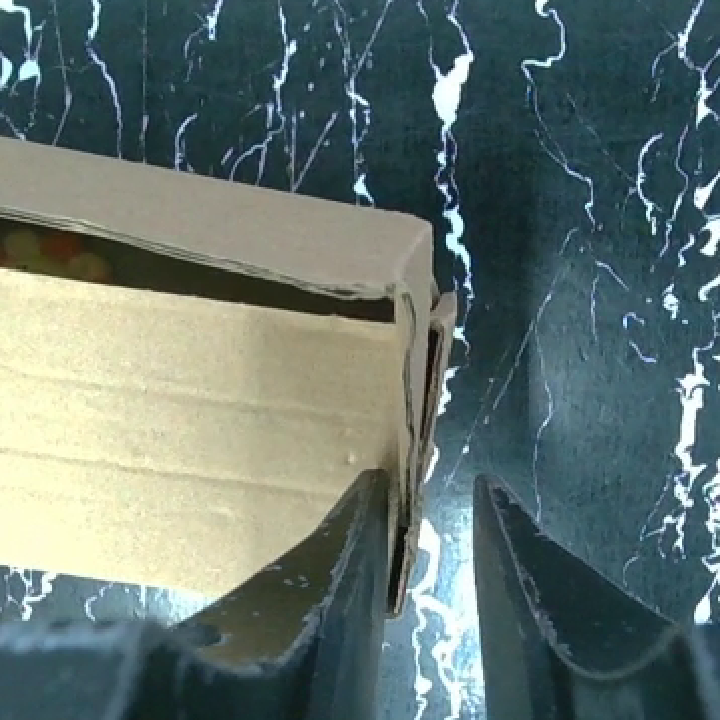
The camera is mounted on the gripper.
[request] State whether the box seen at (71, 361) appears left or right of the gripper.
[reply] Left.
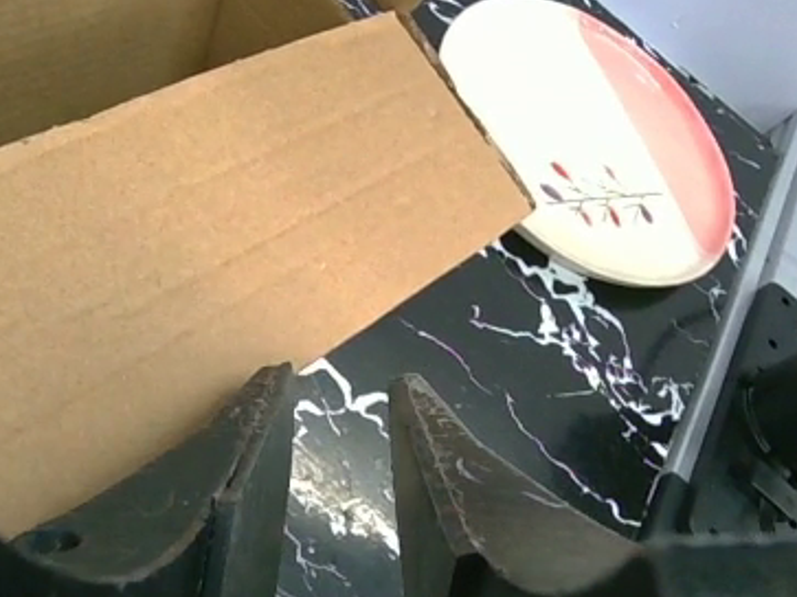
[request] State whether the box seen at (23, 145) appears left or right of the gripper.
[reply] Left.
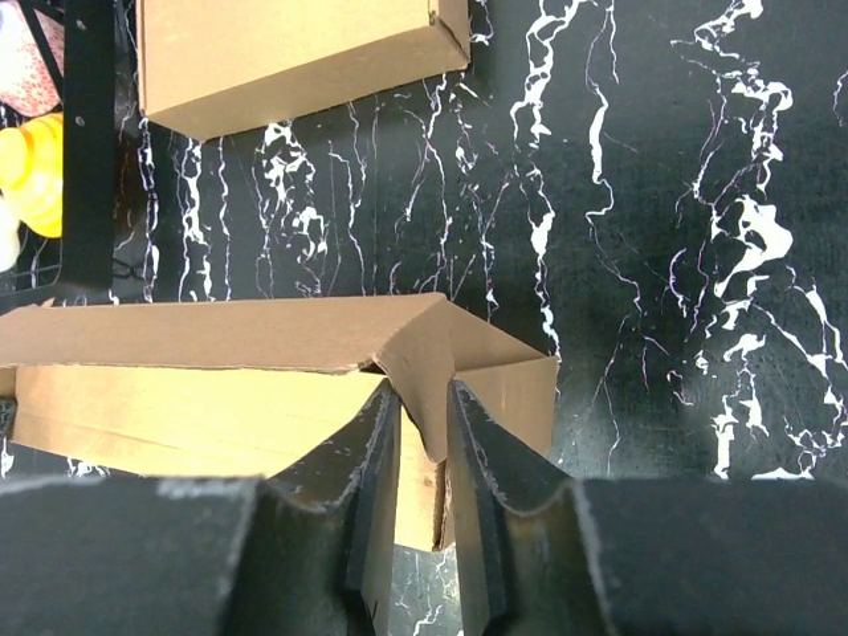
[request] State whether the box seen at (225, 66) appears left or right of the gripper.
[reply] Left.
